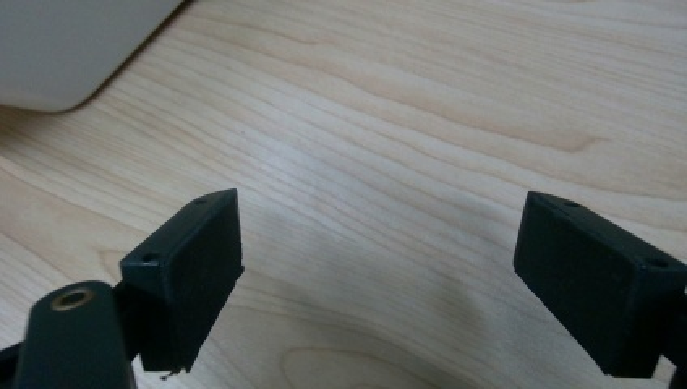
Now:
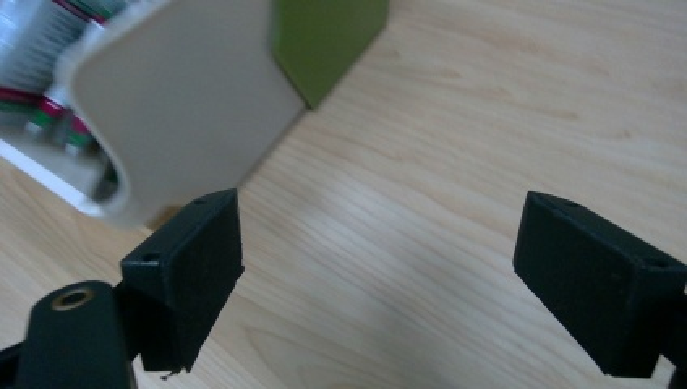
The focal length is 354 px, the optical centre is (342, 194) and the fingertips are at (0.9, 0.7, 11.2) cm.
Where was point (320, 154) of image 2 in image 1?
[213, 45]
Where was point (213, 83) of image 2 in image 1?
out of view
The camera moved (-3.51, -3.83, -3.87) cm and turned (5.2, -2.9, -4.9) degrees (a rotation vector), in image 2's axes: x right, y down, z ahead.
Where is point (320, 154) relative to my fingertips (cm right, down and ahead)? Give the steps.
Same point in image 1: (213, 45)
Lens distortion: small
Without the rotation = (213, 45) rotated by (-5.2, 2.9, 4.9) degrees = (248, 74)
Disparity in y = 74 − 154 = -80 px
Pixels from centre = 74 − 194 = -120 px
Depth = (focal length × move down − pixels from centre × move ahead) ÷ disparity = (354 × (-3.83) − (-120) × (-3.87)) ÷ (-80) = (-1355.82 − 464.4) ÷ (-80) = -1820.22 ÷ (-80) = 22.8 cm
Right of the camera = (x − centre x) × depth ÷ focal length = (320 − 342) × 22.8 ÷ 354 = -1.4 cm
Down from the camera = (y − centre y) × depth ÷ focal length = (154 − 194) × 22.8 ÷ 354 = -2.6 cm
From the fingertips = (right, down, depth) − fingertips = (-1.4, -2.6, 22.8) − (0.9, 0.7, 11.2) = (-2.3, -3.3, 11.6) cm
If I closed now, would that point be between the fingertips? no
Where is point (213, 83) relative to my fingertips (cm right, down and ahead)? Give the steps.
Same point in image 1: out of view, so can't triangulate
Depth by eye ≈ 15.4 cm
Right of the camera = (x − centre x) × depth ÷ focal length = (213 − 342) × 15.4 ÷ 354 = -5.6 cm
Down from the camera = (y − centre y) × depth ÷ focal length = (83 − 194) × 15.4 ÷ 354 = -4.8 cm
From the fingertips = (right, down, depth) − fingertips = (-5.6, -4.8, 15.4) − (0.9, 0.7, 11.2) = (-6.5, -5.5, 4.2) cm
If I closed now, would that point be between the fingertips? no
